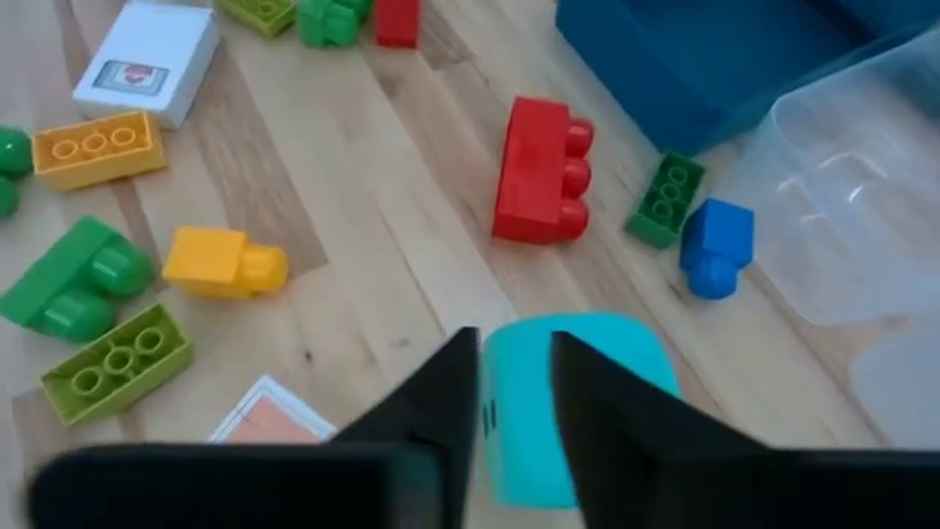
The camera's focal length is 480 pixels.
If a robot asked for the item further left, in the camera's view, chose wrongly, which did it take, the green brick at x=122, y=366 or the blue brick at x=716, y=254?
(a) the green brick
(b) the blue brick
b
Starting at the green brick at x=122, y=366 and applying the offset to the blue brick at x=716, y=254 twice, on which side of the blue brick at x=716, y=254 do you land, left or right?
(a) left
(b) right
b
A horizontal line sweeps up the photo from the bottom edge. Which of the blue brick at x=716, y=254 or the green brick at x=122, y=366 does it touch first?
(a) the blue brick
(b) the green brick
b
